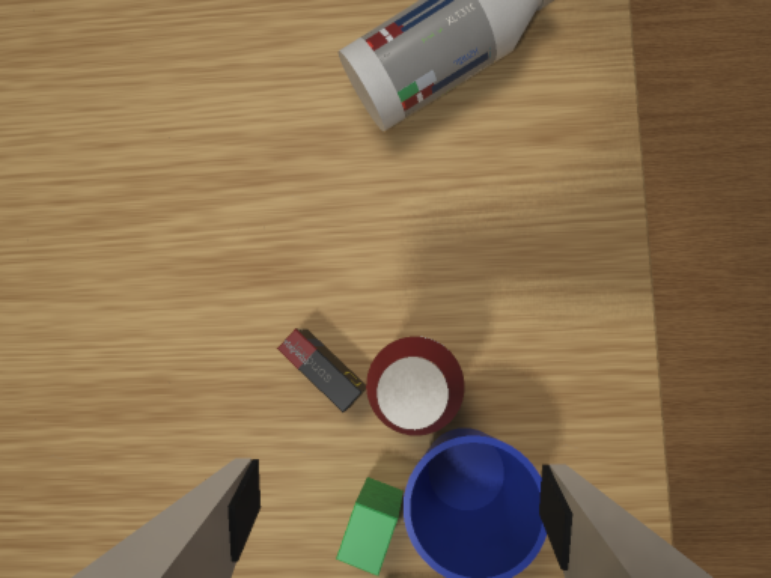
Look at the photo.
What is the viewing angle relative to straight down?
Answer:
7°.
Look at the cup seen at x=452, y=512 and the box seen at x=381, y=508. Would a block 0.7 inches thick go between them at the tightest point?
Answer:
No.
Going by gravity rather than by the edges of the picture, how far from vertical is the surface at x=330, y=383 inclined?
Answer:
90°.
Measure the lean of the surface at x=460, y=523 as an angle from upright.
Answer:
6°.
